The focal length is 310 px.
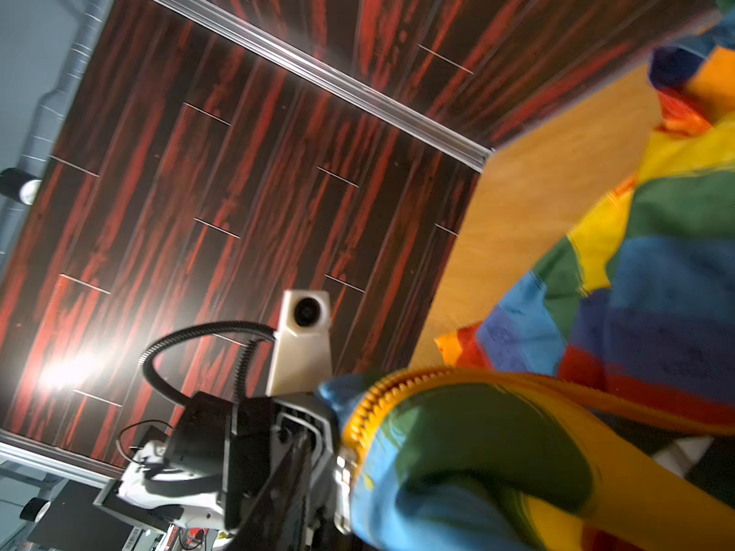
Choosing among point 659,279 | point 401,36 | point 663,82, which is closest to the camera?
point 659,279

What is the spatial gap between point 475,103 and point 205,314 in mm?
761

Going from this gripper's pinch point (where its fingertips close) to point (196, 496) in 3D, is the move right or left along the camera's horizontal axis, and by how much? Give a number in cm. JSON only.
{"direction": "left", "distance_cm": 18.1}

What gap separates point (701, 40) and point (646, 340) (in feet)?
0.800

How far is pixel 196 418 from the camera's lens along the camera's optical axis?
0.813 ft

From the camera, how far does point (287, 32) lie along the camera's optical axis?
26.14 inches

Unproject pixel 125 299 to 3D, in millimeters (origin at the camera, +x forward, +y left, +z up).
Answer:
(714, 576, -53)

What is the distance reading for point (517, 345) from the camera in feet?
1.318

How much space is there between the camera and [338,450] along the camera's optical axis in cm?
13.6

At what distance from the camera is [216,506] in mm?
334

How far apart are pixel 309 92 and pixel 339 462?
0.819 meters

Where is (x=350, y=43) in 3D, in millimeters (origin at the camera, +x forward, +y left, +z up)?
(615, 35, 440)

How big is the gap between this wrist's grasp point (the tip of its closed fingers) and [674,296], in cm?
27.7

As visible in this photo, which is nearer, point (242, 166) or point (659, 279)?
point (659, 279)

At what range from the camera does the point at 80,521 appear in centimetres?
75.3

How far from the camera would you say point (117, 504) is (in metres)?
0.396

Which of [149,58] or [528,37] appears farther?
[149,58]

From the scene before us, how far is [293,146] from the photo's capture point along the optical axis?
76.0 cm

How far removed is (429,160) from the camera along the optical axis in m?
0.819

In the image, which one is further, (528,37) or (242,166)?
(242,166)

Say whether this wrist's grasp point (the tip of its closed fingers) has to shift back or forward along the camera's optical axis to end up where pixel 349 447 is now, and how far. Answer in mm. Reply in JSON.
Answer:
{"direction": "forward", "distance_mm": 35}

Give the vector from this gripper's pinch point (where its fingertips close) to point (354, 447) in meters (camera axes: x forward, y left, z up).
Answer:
(0.033, 0.002, -0.017)

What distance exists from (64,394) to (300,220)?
0.670m

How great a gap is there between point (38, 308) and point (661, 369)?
3.520 ft

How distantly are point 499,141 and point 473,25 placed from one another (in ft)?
1.050

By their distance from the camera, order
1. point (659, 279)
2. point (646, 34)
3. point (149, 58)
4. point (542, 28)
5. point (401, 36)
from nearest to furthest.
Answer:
1. point (659, 279)
2. point (646, 34)
3. point (542, 28)
4. point (401, 36)
5. point (149, 58)

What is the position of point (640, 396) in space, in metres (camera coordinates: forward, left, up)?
(0.232, -0.200, -0.083)
